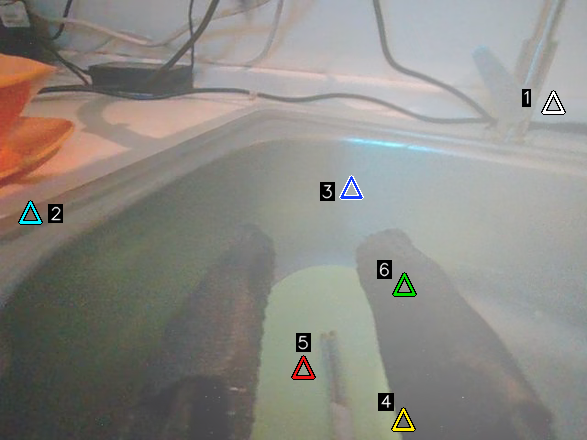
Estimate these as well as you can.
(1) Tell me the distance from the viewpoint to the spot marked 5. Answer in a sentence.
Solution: From the viewpoint of this photo, the spot marked 5 is 29.9 cm away.
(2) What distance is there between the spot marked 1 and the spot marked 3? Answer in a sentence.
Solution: The distance separating the spot marked 1 and the spot marked 3 is roughly 21.4 cm.
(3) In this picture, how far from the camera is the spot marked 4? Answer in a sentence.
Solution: The spot marked 4 sits 7.0 cm from the camera.
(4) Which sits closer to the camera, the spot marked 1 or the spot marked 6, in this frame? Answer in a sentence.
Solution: Between the spot marked 1 and the spot marked 6, the one more in the foreground is the spot marked 6.
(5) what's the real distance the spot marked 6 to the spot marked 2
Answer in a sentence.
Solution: The direct distance between the spot marked 6 and the spot marked 2 works out to 21.3 cm.
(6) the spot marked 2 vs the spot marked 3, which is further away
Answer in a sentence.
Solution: Measured from the camera, the farther of the spot marked 2 and the spot marked 3 is the spot marked 3.
